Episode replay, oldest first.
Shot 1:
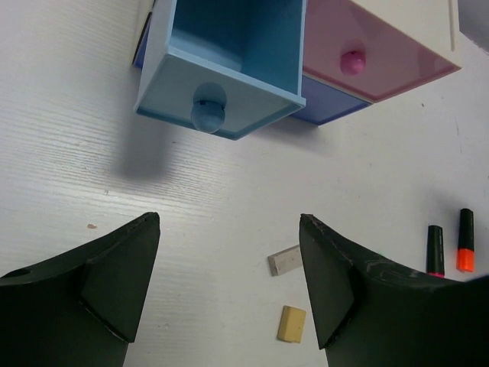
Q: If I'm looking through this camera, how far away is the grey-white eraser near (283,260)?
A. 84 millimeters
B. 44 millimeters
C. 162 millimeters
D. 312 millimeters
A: D
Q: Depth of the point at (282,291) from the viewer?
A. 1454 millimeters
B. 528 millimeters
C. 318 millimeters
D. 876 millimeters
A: C
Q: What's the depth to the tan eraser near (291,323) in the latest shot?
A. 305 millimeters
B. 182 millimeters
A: A
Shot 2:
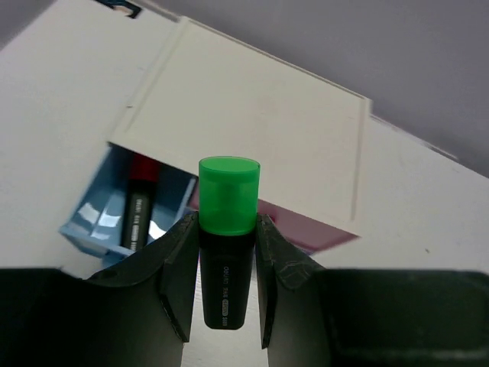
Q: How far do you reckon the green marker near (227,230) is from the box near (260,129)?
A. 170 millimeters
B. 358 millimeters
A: A
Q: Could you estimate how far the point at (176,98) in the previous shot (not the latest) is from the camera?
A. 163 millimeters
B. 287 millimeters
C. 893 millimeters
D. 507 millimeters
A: A
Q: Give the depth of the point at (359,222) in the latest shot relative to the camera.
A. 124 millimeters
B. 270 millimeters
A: B
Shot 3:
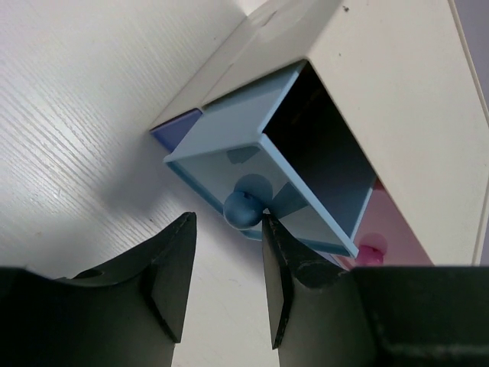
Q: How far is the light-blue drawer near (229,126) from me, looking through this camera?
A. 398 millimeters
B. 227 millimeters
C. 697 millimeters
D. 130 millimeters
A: D
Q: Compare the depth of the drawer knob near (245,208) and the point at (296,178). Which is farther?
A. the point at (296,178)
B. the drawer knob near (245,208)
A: B
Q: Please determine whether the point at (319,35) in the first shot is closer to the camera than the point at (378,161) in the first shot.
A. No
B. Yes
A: B
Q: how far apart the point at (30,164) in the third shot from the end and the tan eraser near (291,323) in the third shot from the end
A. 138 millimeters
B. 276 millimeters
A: B
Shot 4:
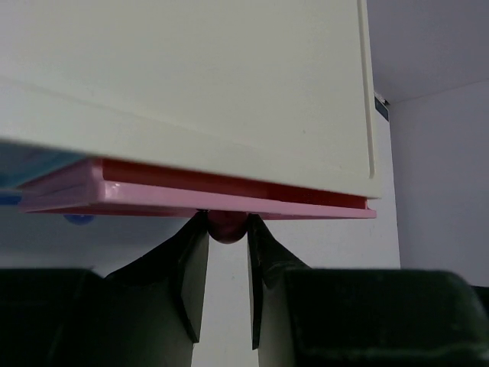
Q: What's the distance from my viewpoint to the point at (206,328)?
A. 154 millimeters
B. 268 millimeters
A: B
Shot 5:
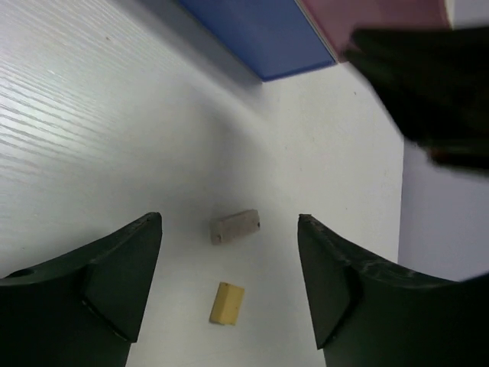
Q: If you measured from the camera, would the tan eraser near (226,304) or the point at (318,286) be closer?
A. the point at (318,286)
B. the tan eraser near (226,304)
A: A
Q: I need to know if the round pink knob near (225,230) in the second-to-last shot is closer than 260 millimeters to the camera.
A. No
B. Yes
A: B
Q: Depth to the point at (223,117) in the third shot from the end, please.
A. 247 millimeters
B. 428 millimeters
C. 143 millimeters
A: C
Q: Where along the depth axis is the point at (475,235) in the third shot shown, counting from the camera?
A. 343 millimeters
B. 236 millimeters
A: B
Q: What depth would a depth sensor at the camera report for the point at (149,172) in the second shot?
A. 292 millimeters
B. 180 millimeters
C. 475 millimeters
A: A
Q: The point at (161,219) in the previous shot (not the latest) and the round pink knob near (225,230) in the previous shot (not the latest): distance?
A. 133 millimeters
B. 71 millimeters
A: A
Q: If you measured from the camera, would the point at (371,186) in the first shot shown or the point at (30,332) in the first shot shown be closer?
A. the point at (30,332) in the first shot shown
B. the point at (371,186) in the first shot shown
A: A
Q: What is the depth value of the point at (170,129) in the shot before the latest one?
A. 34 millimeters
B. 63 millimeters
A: B
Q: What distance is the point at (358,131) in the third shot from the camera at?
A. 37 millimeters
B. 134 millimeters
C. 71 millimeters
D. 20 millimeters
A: B
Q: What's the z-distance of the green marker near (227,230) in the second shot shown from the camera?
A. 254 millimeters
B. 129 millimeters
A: B
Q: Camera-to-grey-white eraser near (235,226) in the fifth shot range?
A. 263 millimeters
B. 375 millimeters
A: A
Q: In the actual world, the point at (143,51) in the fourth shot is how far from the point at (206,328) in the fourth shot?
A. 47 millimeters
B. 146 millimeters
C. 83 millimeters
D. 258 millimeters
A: D
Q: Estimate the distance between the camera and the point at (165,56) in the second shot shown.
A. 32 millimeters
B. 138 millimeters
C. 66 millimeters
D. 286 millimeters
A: D
